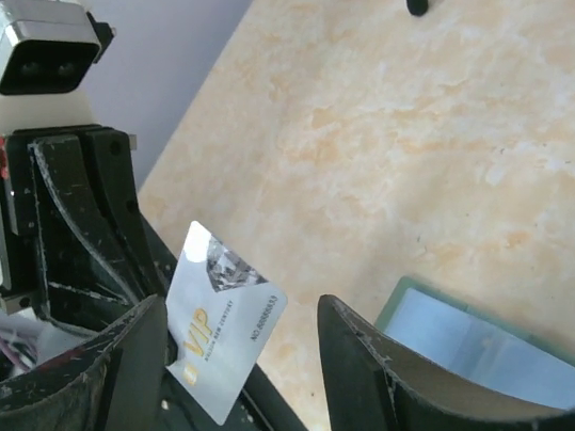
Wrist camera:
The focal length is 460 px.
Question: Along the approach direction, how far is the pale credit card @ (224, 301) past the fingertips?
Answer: 23 millimetres

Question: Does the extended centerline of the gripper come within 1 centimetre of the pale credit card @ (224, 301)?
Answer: no

